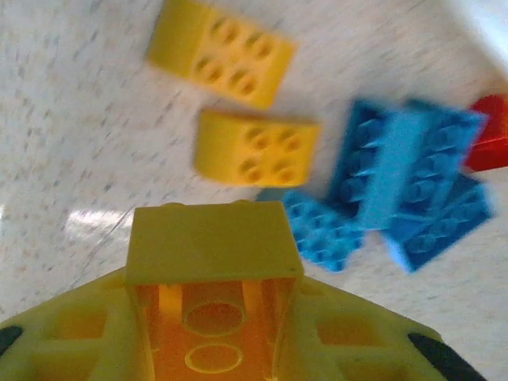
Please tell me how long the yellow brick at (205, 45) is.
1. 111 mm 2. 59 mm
2

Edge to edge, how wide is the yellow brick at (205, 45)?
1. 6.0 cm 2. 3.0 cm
2

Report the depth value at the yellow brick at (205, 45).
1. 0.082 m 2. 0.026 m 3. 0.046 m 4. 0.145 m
4

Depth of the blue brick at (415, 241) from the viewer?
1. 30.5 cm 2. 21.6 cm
2

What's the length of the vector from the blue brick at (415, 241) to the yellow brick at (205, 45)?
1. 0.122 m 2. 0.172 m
2

